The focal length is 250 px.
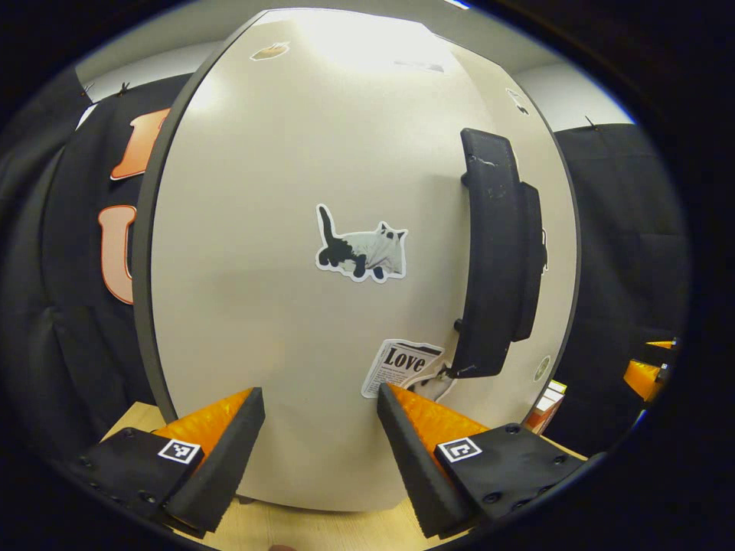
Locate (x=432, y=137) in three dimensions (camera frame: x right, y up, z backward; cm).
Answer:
(5.4, 11.4, -14.9)

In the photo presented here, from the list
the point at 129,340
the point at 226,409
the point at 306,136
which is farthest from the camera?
the point at 129,340

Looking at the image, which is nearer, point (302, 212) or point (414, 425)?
point (414, 425)

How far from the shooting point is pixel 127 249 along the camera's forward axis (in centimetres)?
38.9

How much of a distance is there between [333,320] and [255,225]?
3.16 inches

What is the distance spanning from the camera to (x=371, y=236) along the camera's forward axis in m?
0.145

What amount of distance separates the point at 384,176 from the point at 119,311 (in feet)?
2.427

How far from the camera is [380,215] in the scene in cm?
14.5

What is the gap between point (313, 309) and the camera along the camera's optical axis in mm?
142

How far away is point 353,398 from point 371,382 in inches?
0.77

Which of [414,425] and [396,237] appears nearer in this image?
[414,425]

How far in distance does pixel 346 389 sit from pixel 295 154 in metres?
0.179

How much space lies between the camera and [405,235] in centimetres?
15.0

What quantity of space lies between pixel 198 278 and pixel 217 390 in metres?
0.094

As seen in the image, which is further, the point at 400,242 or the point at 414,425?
the point at 400,242

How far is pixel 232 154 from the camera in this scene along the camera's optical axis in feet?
0.394

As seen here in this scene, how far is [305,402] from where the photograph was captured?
147 mm

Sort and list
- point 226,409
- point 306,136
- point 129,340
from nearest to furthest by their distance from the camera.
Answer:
1. point 226,409
2. point 306,136
3. point 129,340

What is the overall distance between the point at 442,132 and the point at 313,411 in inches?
9.99

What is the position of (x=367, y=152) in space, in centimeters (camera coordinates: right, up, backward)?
(0.3, 8.9, -14.0)

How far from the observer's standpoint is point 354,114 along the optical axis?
136 millimetres

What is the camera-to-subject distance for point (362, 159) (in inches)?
5.50

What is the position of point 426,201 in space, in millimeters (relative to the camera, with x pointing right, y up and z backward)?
(40, 54, -151)
